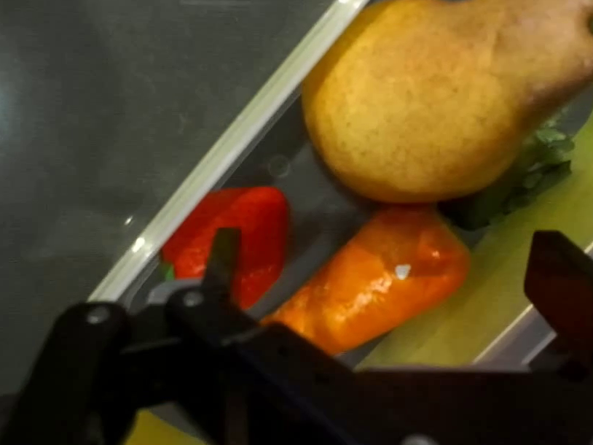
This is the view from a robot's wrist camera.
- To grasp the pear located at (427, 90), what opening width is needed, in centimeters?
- approx. 5.4 centimeters
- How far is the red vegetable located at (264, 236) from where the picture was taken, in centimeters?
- approx. 20.0 centimeters
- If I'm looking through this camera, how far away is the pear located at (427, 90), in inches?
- approx. 5.5 inches
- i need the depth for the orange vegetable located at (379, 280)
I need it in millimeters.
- approx. 185 millimeters
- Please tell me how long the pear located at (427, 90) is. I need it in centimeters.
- approx. 8.2 centimeters
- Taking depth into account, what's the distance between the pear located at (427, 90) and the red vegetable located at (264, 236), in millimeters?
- approx. 87 millimeters
